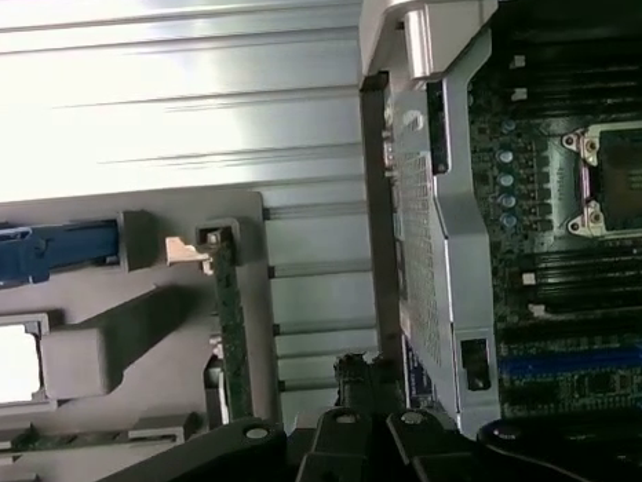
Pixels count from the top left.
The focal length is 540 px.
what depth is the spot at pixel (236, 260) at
32.7 centimetres
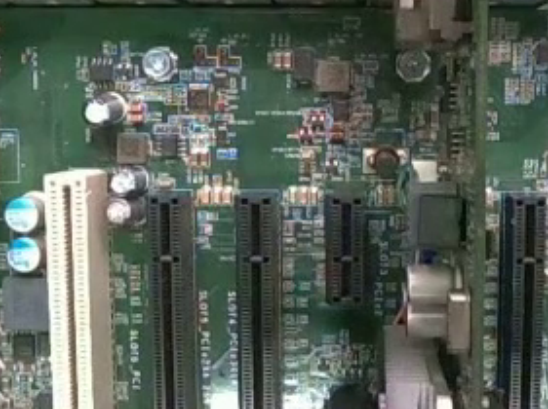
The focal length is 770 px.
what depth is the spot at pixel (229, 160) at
18.1 centimetres
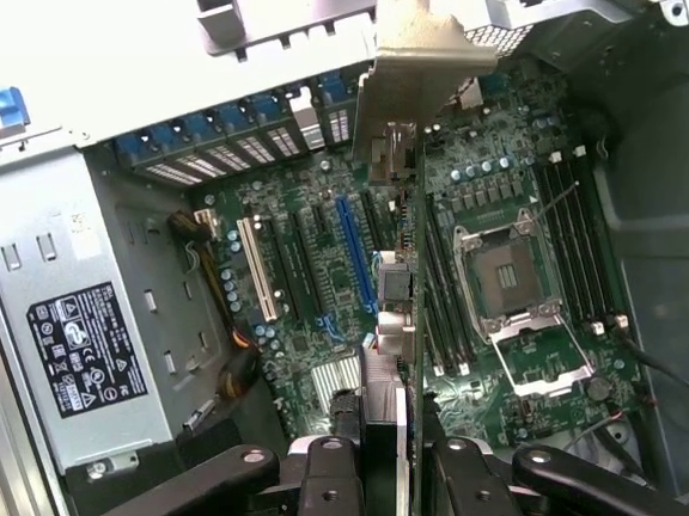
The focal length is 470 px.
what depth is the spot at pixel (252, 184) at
39.1 centimetres
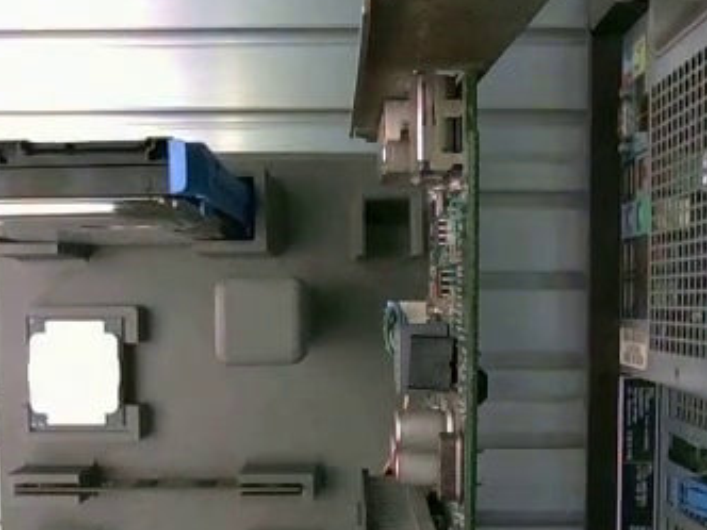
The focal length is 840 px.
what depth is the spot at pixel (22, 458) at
40.7 centimetres
